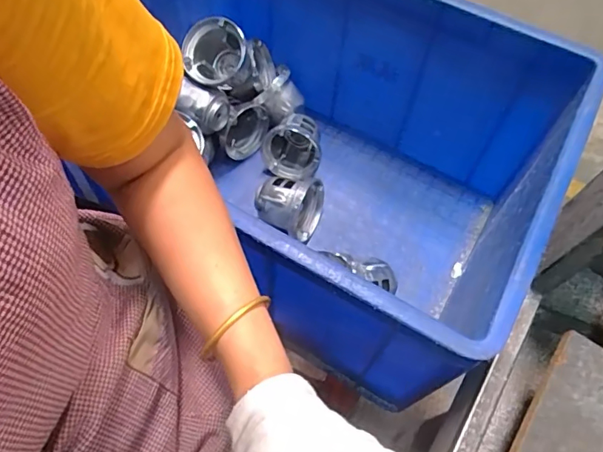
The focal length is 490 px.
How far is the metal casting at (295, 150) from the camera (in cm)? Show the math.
Edge pixels: (292, 113), (292, 179)
Actual size ≈ 10.5 cm
Apparent size = 179 − 113 = 66 px
Depth = focal length × actual size / apparent size = 490 × 10.5 / 66 = 78.0 cm
